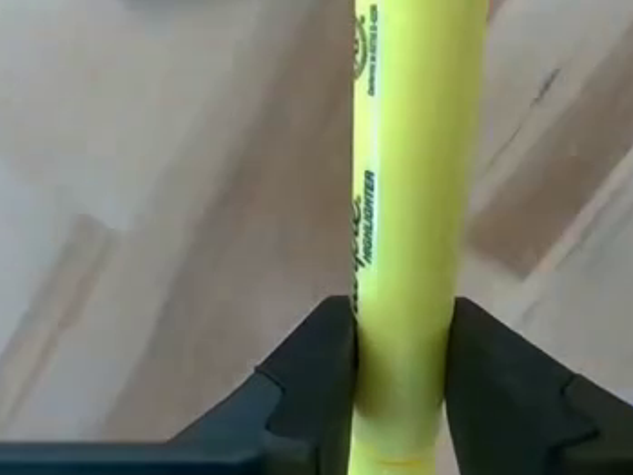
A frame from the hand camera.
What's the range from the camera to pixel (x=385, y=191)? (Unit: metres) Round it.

0.08 m

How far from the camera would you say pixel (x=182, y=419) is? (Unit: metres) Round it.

0.17 m

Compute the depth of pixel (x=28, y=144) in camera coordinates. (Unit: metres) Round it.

0.15 m

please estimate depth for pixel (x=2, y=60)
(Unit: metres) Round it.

0.15 m

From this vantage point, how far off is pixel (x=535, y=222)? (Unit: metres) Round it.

0.14 m

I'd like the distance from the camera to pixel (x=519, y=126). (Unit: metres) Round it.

0.14 m

